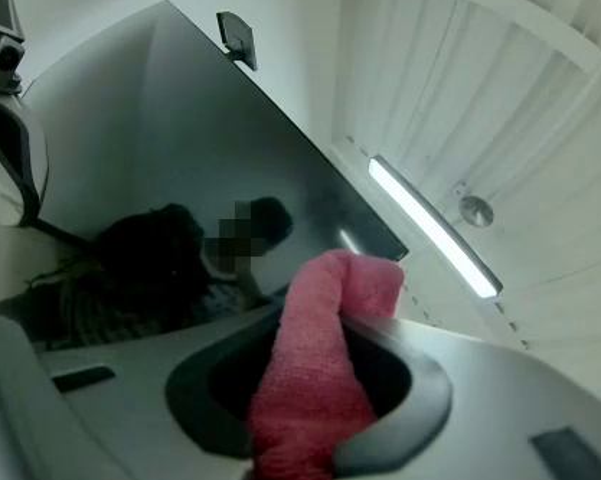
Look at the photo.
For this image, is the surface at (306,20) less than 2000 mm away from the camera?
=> Yes.
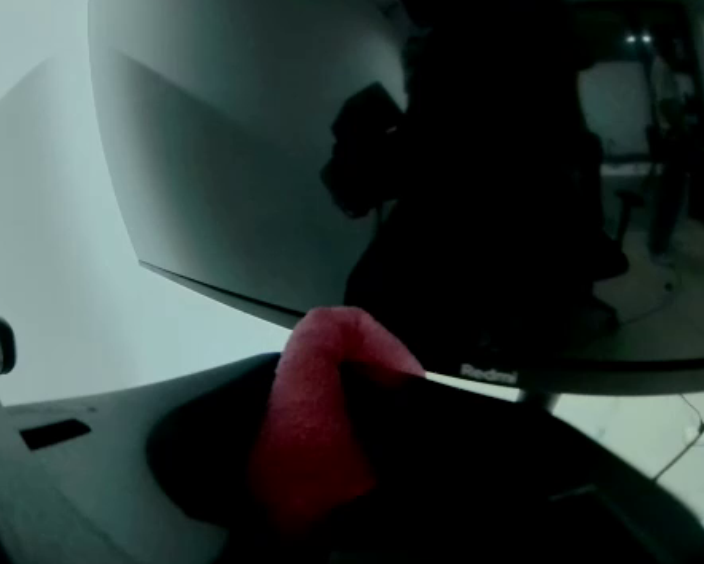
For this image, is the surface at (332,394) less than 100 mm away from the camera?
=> Yes.
